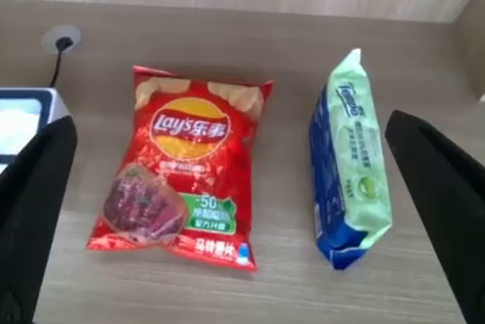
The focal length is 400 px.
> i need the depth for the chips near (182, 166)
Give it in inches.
About 15.8 inches.
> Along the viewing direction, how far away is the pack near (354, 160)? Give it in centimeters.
About 36.0 centimeters.
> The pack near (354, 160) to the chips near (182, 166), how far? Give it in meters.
About 0.162 meters.
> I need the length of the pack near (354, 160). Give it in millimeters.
About 206 millimeters.
